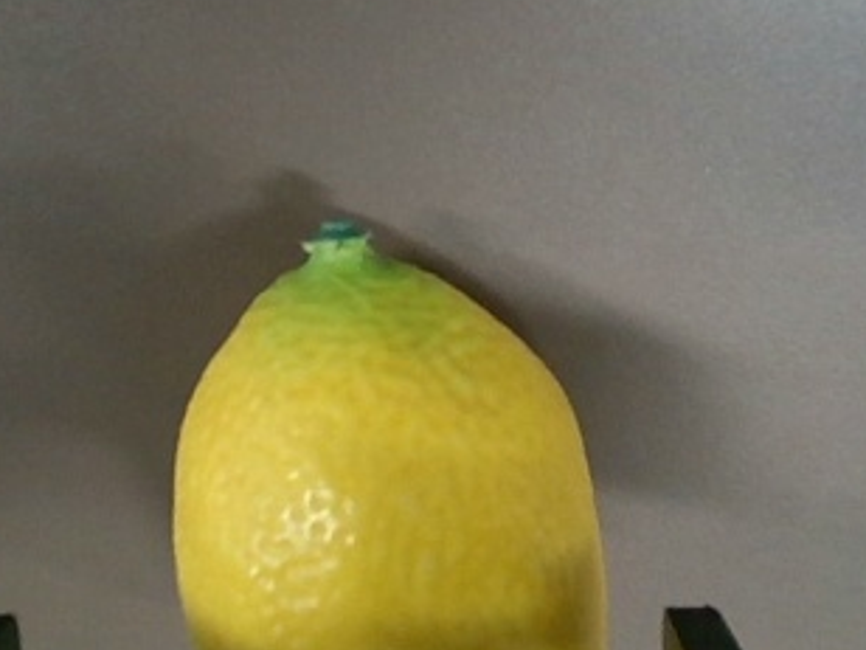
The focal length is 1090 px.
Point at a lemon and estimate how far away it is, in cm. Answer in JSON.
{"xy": [389, 550], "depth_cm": 12.7}
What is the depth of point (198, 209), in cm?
16.6
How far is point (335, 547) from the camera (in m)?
0.127
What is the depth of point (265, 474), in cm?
13.3
